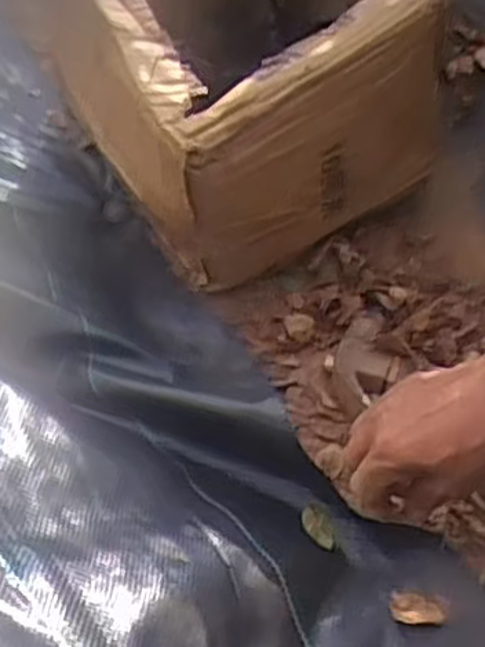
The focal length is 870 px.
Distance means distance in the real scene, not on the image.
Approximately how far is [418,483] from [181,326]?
0.921ft

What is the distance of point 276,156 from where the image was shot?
68.8cm

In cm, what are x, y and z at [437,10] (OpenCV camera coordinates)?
(14.9, -24.0, 68.9)

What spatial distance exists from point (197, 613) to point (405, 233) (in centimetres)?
43.2

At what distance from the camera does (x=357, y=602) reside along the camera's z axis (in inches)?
24.53

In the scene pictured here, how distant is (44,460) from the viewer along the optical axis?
61.0 centimetres

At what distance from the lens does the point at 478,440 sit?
0.52m

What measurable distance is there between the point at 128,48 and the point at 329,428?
0.34m

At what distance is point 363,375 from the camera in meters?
0.72

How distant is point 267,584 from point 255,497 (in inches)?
3.25

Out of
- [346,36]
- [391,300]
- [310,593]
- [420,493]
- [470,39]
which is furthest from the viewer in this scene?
[470,39]

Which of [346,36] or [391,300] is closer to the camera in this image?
[346,36]

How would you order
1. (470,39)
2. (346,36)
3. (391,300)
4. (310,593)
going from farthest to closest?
(470,39) > (391,300) > (346,36) > (310,593)

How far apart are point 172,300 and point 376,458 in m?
0.30

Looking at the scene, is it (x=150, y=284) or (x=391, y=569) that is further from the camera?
(x=150, y=284)

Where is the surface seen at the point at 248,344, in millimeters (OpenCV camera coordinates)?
(5, 19, 771)

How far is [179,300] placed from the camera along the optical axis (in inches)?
30.79

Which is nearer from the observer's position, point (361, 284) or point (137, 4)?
point (137, 4)

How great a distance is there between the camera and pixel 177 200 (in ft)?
2.22

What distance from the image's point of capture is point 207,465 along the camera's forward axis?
2.218ft

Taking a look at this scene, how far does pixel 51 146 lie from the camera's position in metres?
0.89

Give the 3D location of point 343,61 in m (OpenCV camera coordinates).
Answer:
(0.077, -0.201, 0.682)

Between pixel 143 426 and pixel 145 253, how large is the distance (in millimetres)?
205
